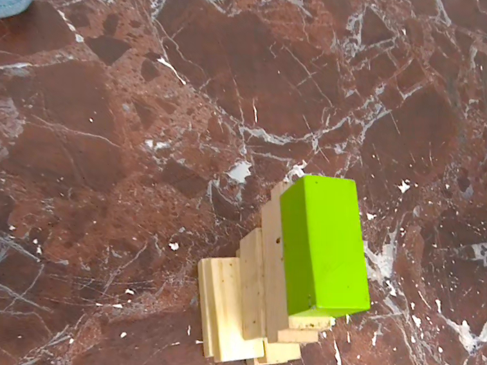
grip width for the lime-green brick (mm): 38
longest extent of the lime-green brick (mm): 63
